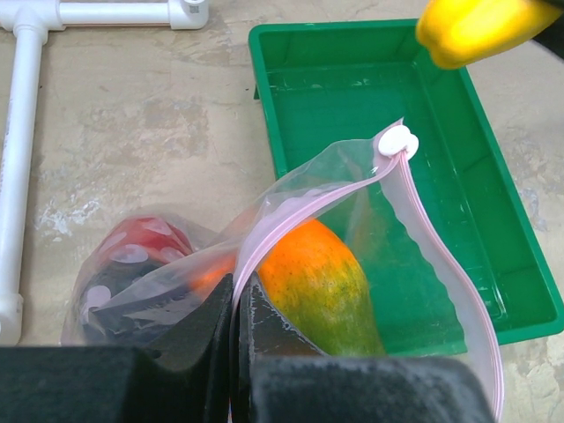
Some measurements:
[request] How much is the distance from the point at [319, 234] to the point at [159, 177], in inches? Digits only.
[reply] 9.8
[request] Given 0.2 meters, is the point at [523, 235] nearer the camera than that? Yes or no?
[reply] no
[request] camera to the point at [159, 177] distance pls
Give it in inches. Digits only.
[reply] 16.1
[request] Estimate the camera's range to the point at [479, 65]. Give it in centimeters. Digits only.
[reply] 54.0
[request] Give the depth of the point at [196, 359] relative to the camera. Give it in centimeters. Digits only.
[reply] 6.6
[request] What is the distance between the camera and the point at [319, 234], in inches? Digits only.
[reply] 8.6
